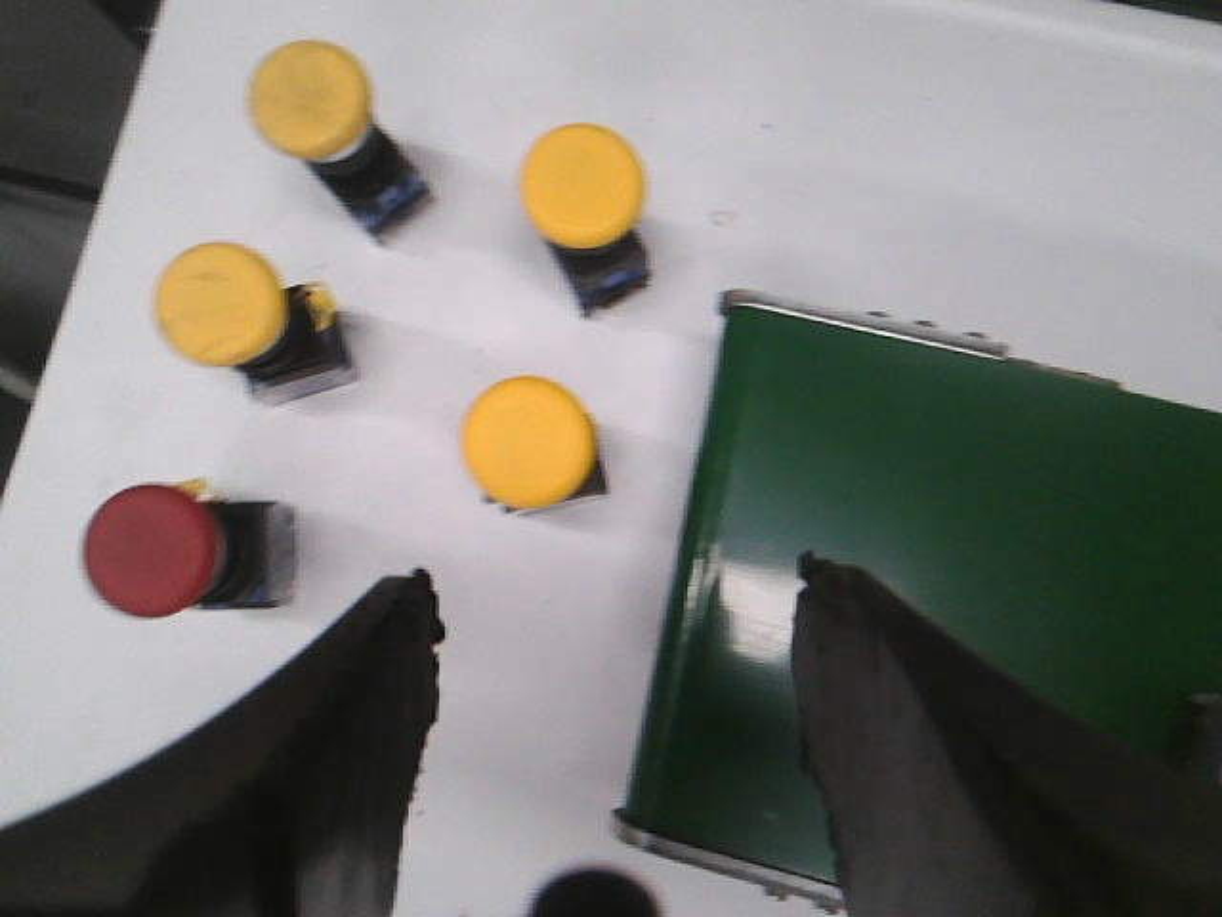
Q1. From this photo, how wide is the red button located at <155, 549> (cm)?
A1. 3.7 centimeters

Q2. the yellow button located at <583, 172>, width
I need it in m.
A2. 0.036 meters

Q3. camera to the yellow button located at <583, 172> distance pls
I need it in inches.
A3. 10.9 inches

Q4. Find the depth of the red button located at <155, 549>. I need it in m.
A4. 0.261 meters

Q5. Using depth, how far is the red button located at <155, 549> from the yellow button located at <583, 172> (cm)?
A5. 16.1 centimeters

